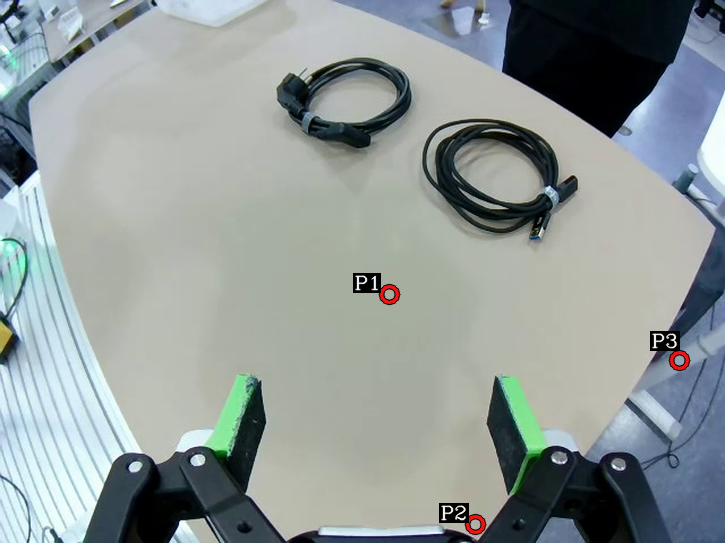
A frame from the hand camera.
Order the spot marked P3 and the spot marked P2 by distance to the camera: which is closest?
spot marked P2
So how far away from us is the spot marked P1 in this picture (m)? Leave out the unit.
0.357
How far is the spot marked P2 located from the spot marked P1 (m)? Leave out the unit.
0.205
